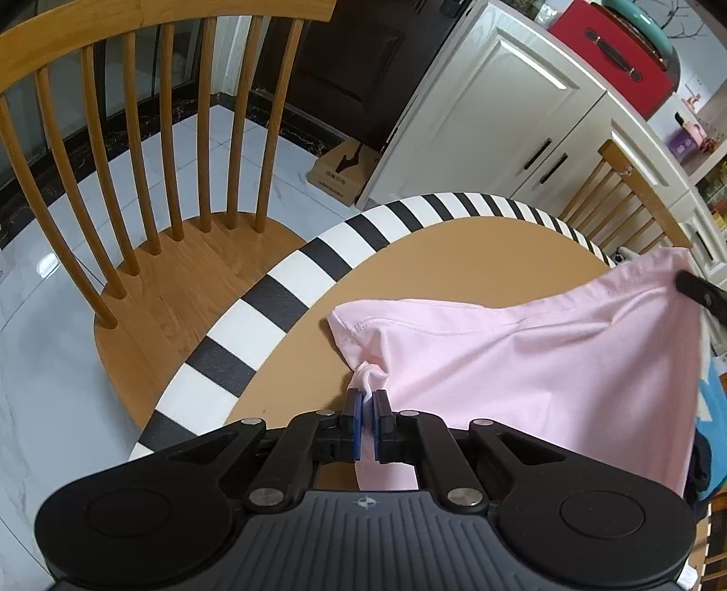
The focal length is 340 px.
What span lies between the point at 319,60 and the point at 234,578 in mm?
1916

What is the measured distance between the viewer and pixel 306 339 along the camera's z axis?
0.175 meters

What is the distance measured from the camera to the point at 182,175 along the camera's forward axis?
3.766 feet

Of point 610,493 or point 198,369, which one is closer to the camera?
point 610,493

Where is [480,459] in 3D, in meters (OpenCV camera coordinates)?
(0.031, 0.039, 0.083)

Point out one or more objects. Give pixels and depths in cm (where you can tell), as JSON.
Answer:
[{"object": "wooden spindle-back chair", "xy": [149, 191]}, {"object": "round wooden table", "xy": [436, 263], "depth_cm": 24.9}, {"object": "pink shirt", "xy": [536, 372], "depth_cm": 21.5}]

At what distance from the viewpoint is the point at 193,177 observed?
1.160 m

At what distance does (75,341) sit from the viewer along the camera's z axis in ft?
2.354

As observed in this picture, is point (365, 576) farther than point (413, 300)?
No

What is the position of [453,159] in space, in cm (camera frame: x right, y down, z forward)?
(29.1, -52.3, 103.8)

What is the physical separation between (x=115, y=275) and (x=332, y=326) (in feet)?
1.455

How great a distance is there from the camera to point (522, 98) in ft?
2.564

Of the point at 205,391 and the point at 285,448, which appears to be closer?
the point at 285,448

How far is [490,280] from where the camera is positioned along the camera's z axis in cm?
27.0

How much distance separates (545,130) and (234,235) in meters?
0.915

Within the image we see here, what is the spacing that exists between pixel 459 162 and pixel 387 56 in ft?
2.452

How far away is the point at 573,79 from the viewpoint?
0.656 metres

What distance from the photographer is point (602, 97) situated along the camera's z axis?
2.125ft
